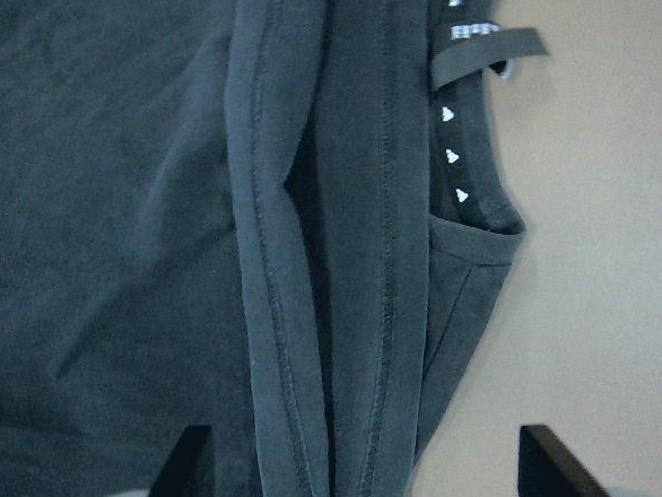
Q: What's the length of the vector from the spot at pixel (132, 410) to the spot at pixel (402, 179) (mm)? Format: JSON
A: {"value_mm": 181}
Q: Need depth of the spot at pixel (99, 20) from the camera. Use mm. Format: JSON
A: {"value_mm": 288}
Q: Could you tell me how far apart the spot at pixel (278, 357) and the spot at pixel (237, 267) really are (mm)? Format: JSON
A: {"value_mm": 51}
